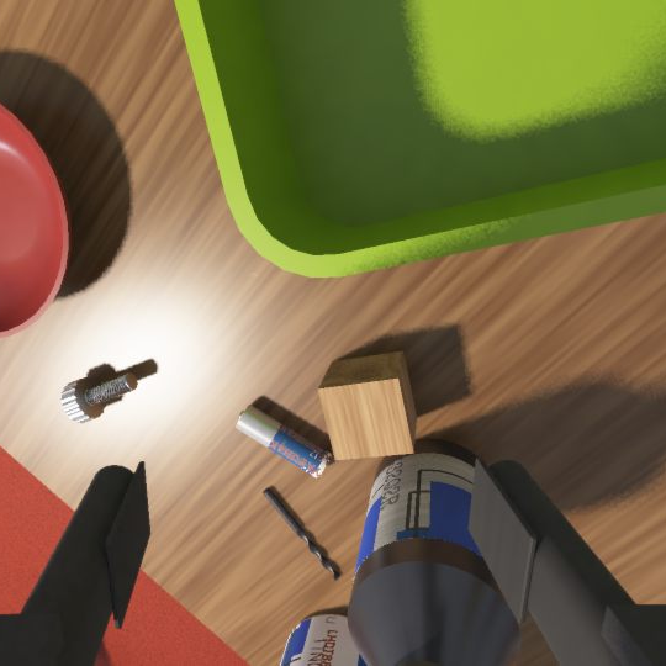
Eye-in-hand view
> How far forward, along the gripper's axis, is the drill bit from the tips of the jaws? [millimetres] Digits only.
136
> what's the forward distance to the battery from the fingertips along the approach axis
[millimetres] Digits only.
128
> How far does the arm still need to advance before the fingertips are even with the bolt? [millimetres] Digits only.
155
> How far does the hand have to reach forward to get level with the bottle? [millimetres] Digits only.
31
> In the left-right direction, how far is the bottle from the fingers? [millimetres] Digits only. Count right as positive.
+43
